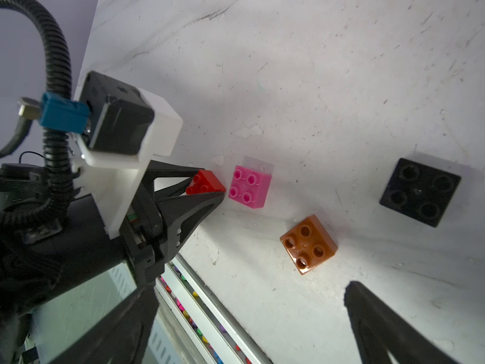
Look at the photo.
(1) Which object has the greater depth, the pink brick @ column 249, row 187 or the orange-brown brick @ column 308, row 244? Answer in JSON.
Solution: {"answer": "pink brick"}
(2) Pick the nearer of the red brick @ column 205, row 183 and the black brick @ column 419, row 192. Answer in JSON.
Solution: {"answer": "black brick"}
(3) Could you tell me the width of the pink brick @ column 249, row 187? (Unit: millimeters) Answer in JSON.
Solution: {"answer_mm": 36}
